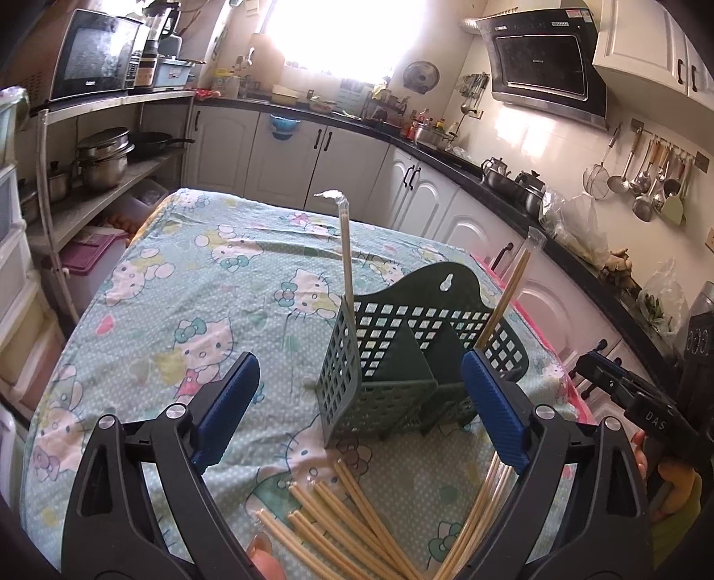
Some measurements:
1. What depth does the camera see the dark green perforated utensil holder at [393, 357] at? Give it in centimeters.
24.7cm.
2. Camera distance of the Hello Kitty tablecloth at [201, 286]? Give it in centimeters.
31.8cm.
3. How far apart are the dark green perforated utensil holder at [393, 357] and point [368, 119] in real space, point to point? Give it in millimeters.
1996mm.
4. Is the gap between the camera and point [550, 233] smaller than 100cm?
Yes.
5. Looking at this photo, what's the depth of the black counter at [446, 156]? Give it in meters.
1.230m.
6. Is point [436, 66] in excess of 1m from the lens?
Yes.
